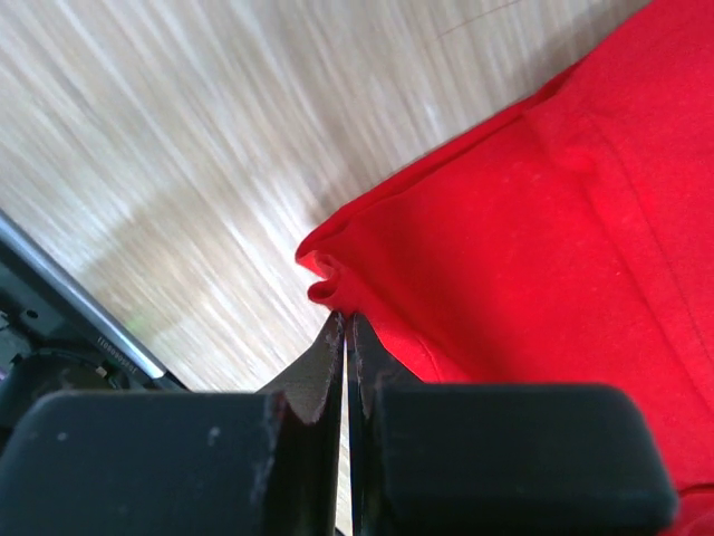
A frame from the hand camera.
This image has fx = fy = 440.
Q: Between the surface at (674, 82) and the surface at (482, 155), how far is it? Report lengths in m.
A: 0.08 m
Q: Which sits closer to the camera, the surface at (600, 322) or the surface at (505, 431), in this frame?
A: the surface at (505, 431)
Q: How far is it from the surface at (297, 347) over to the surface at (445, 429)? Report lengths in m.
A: 0.25 m
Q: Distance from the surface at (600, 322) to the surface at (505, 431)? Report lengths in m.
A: 0.26 m
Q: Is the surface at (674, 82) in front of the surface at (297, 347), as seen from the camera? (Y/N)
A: Y
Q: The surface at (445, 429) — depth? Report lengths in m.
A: 0.03 m
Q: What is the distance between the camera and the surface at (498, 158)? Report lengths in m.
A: 0.20 m
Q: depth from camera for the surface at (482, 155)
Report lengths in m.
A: 0.20 m
